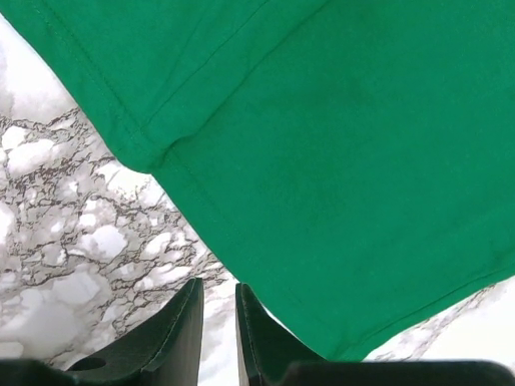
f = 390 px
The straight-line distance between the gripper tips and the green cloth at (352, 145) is 12.5 cm.
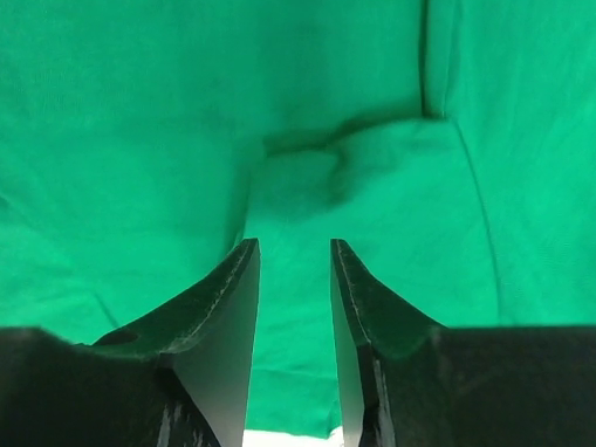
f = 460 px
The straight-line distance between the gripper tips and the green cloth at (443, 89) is 8.7 cm.
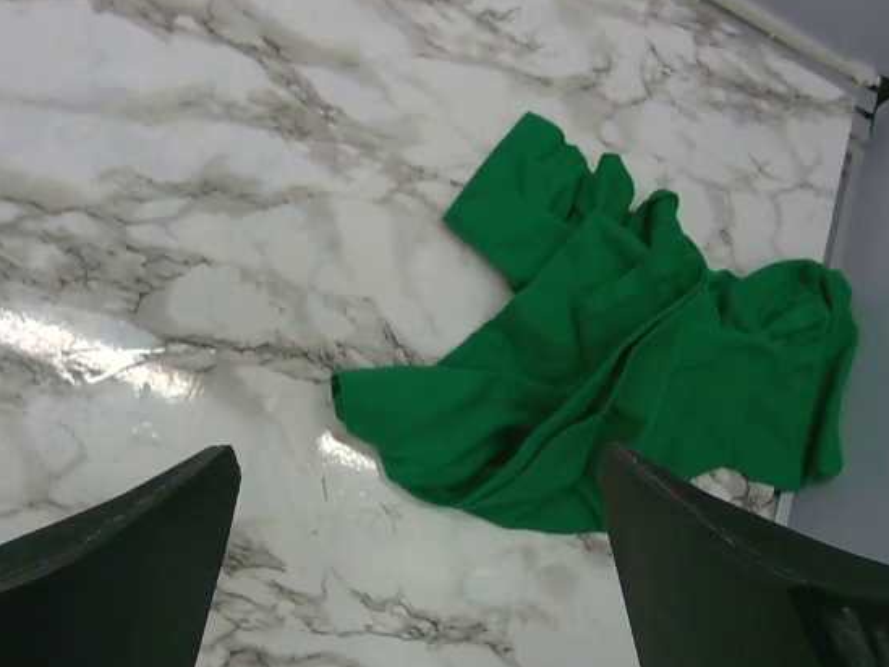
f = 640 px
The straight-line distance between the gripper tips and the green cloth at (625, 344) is 21.9 cm.
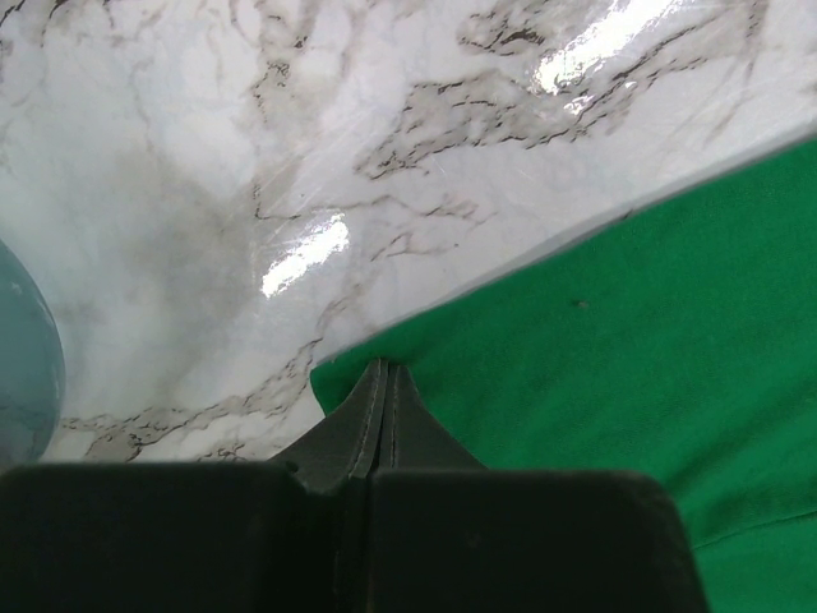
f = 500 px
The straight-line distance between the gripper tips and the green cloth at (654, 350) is 7.8 cm.
